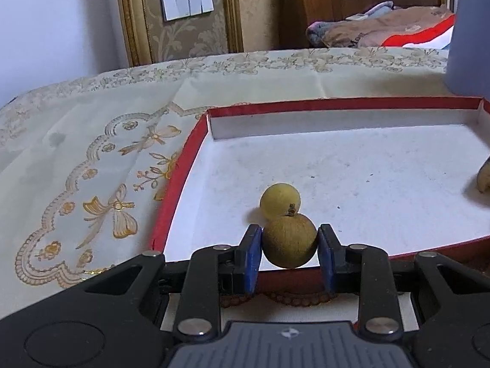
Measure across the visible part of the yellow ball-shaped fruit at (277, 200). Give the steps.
Real span ≈ 2.9 cm
Edge pixels: (259, 206), (299, 194)
Apparent span = √((299 - 259)² + (206 - 194)²) = 42 px
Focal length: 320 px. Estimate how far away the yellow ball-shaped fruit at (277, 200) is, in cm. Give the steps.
Distance from the camera = focal length · real span / apparent span = 320 · 2.9 / 42 = 22.1 cm
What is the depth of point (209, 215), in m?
0.23
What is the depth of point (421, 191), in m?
0.25
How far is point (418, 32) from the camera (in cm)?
120.4
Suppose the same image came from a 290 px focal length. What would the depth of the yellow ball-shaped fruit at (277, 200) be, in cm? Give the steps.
Distance from the camera = focal length · real span / apparent span = 290 · 2.9 / 42 = 20.0 cm
